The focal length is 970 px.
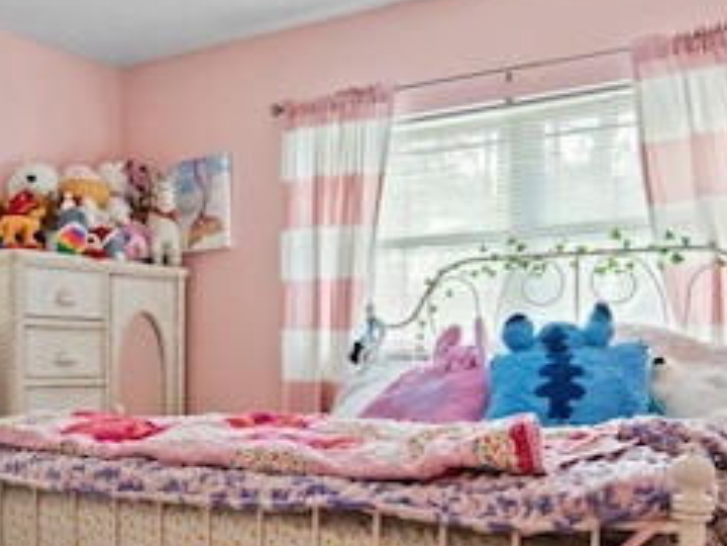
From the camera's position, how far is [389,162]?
13.3 ft

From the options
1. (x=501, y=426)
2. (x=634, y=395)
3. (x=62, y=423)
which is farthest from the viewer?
(x=634, y=395)

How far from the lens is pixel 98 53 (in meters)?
4.59

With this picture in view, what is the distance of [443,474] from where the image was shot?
1375mm

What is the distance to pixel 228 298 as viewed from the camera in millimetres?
4453

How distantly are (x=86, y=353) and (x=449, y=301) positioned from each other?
151 cm

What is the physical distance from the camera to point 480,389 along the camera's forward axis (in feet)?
10.00

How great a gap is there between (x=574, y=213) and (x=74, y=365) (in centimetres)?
205

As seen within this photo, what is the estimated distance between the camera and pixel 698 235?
3.44m

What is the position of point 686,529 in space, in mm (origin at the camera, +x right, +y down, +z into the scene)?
(368, 301, 1176)

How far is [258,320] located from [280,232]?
0.41 meters

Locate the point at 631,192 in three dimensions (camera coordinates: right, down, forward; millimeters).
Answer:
(924, -274, 3632)

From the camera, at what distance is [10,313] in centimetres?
366

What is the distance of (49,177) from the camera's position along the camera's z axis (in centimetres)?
405

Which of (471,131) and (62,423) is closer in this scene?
(62,423)

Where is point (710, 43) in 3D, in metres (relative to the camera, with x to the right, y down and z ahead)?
(1.12, -0.74, 3.46)

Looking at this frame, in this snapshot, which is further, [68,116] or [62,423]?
[68,116]

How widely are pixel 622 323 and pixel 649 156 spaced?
58cm

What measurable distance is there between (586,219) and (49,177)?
2173 mm

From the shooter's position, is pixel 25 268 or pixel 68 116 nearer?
pixel 25 268

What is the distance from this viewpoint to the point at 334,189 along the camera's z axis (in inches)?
161

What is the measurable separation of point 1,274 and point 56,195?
1.63 feet

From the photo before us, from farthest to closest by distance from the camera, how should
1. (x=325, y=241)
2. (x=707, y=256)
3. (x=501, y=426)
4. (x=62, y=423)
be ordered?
(x=325, y=241), (x=707, y=256), (x=62, y=423), (x=501, y=426)
